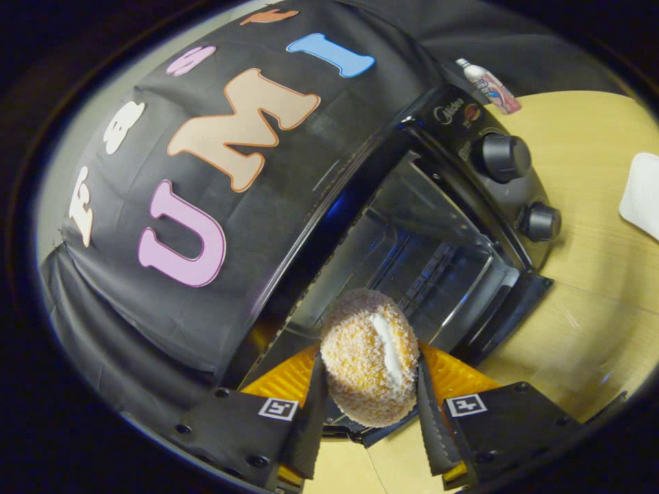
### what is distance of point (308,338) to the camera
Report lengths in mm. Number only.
297

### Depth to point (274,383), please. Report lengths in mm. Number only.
83

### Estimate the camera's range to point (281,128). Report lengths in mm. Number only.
515

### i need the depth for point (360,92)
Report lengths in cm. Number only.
50.6

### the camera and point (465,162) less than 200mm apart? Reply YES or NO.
YES

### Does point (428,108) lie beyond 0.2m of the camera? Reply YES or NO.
NO

